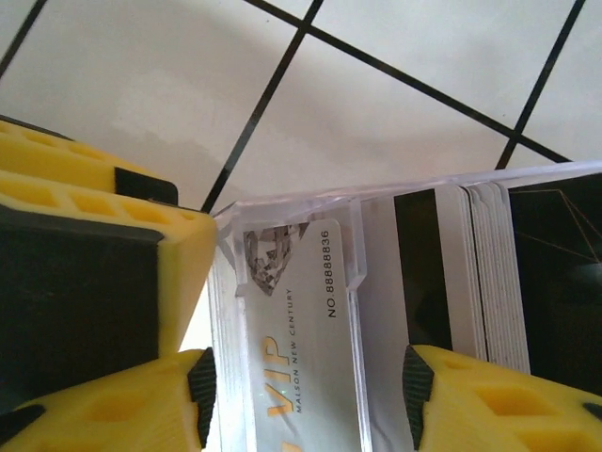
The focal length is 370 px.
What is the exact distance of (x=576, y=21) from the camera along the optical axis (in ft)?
0.521

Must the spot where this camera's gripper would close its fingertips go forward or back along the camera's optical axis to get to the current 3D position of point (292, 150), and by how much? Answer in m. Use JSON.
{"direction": "forward", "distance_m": 0.058}

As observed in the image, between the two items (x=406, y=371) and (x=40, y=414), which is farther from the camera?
(x=406, y=371)

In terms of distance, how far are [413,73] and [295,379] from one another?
0.128 m

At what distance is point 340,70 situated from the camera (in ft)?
0.505

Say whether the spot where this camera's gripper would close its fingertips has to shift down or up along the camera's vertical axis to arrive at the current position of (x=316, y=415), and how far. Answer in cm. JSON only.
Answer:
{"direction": "down", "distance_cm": 1.8}

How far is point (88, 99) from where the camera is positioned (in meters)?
0.149

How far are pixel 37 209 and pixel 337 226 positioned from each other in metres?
0.067

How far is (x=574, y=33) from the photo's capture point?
159 mm

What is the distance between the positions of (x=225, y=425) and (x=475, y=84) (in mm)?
172

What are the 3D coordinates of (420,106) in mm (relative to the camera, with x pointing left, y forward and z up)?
(-50, 154, 51)

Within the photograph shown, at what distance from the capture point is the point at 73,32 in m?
0.150

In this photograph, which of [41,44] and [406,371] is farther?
[41,44]

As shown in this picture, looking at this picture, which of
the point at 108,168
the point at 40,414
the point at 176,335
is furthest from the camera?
the point at 108,168

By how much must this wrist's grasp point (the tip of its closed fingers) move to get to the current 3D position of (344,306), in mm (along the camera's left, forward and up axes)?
(-10, 6, 14)

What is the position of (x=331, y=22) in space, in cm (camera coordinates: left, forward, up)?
(-1.3, 15.5, 8.7)

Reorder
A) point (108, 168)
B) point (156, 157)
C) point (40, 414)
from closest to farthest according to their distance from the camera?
point (40, 414) < point (108, 168) < point (156, 157)

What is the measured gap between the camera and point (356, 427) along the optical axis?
0.321ft

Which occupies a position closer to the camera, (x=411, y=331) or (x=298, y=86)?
(x=411, y=331)

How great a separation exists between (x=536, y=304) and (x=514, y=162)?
8.9 centimetres

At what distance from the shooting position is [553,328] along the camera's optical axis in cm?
8.5

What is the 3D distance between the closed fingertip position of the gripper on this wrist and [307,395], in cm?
1.8

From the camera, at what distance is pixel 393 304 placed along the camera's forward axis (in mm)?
100

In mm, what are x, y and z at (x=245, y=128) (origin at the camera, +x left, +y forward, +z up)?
(22, 151, 41)

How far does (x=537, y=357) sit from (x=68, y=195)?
109mm

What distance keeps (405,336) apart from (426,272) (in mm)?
18

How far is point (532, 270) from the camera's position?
0.087m
